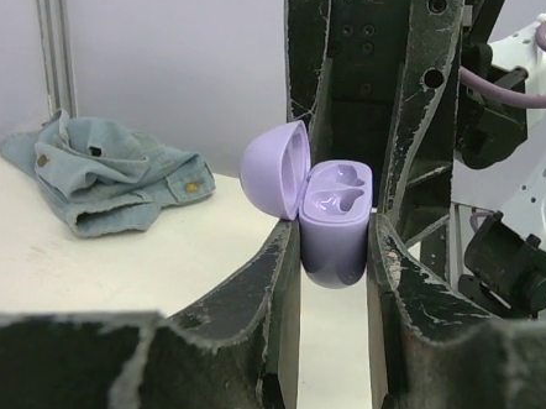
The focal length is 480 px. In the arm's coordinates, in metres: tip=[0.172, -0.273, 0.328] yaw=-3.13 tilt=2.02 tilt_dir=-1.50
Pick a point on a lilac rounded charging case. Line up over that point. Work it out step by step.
Lilac rounded charging case: at (330, 194)
Where the gripper would land: (334, 224)
Gap right in the picture ≈ -0.003 m
Gap up in the picture ≈ -0.001 m
Picture right, in the arm's axes = (cos(yaw), sin(yaw)) = (cos(-3.13), sin(-3.13)) = (-1.000, -0.012)
Picture up, in the arm's axes = (-sin(yaw), cos(yaw)) = (0.012, -1.000)
Move = gap right × picture right + gap up × picture up = -0.003 × (-1.000, -0.012) + (-0.001) × (0.012, -1.000) = (0.003, 0.001) m
Goal = tip + move = (0.172, -0.273) + (0.003, 0.001) = (0.175, -0.272) m
Length of the move = √(0.003² + 0.001²) = 0.003 m
Lined up before the move (within 0.02 m)? 0.003 < 0.02, so yes
